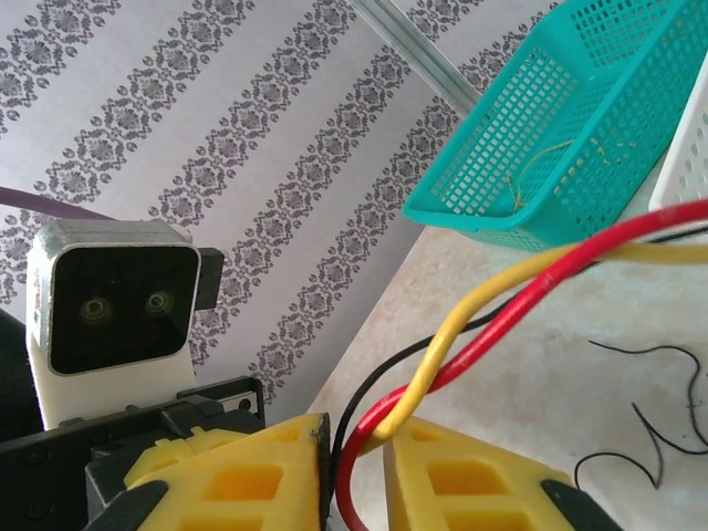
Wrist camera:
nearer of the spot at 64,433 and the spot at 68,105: spot at 64,433
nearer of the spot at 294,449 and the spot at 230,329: spot at 294,449
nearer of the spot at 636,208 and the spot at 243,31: spot at 636,208
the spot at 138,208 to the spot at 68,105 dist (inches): 6.6
